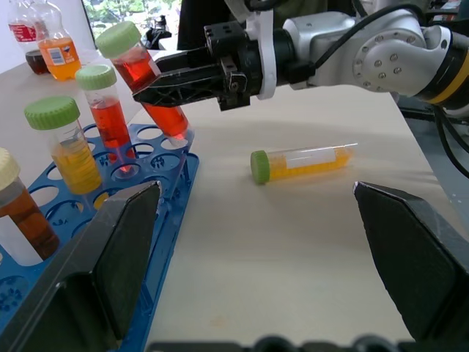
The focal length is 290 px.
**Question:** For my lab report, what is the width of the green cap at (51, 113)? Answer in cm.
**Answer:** 3.4

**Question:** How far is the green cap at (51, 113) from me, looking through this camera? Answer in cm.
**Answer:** 20.0

